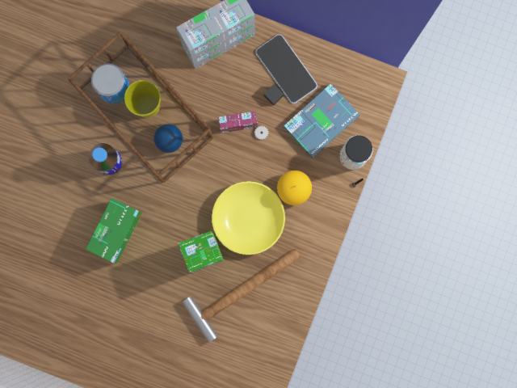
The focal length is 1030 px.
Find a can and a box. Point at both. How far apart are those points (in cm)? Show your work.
Can: at (110, 82), depth ≈ 230.8 cm
Box: at (216, 31), depth ≈ 223.1 cm
Difference across the image ≈ 26.2 cm
Depth difference = 230.8 - 223.1 = 7.7 cm
Total distance = √(difference across the image² + depth difference²) = √(26.2² + 7.7²) = 27.3 cm
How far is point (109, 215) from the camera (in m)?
2.321
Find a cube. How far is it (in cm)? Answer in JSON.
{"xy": [273, 94], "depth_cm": 238.4}
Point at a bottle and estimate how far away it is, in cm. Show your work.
Pixel: (105, 158)
Edge pixels: (97, 169), (114, 149)
Size in the image = √((114 - 97)² + (169 - 149)²) = 26 px
Real size ≈ 5.9 cm
Distance from the camera = focal length × real size / size in the image = 1030 × 5.9 / 26 = 233.7 cm
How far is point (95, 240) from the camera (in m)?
2.316
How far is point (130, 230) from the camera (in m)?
2.344
